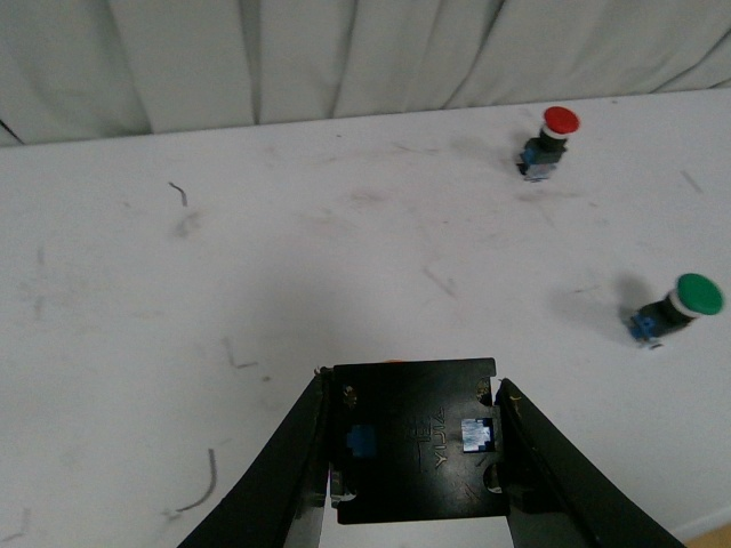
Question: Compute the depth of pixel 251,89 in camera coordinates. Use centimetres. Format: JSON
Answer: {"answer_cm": 45.2}

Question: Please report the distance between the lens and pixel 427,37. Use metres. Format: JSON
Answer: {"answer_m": 0.431}

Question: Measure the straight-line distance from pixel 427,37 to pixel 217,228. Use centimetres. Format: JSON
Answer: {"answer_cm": 26.9}

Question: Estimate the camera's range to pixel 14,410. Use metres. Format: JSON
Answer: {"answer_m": 0.318}

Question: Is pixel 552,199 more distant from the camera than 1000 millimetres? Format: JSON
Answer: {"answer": false}

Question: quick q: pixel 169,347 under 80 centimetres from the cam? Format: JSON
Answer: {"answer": true}

